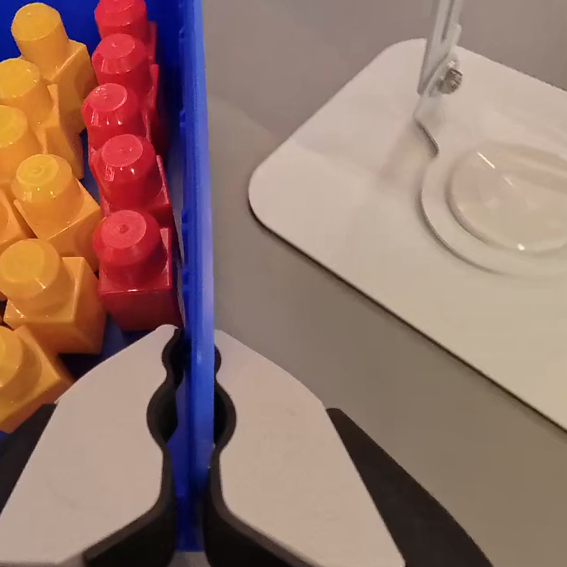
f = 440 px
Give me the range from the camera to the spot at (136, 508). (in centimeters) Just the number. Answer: 6.3
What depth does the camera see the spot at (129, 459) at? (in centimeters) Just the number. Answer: 7.3
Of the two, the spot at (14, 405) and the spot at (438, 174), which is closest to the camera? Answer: spot at (14, 405)
